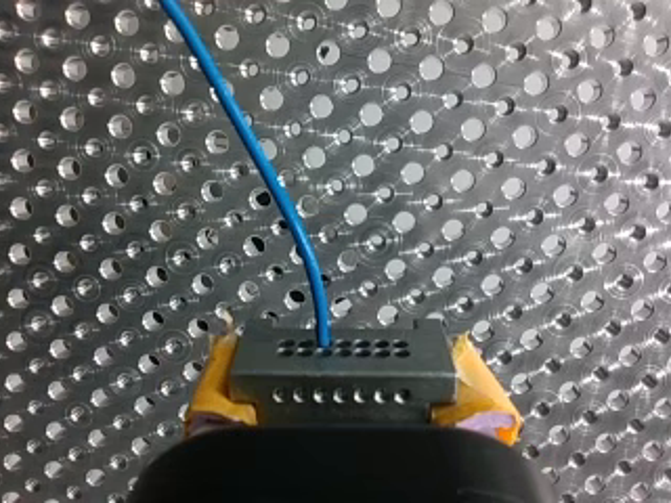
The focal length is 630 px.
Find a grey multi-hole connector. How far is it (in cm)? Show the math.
Position in the image: (372, 380)
Endpoints: (231, 373), (453, 373)
Span in pixels = 453 - 231 = 222 px
Real span ≈ 4.0 cm
Distance from the camera = focal length × real span / span in pixels = 630 × 4.0 / 222 = 11.4 cm
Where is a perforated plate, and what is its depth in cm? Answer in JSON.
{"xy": [521, 145], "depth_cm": 24.8}
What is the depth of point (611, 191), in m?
0.25
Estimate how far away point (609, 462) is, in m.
0.27
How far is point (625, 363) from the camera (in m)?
0.26
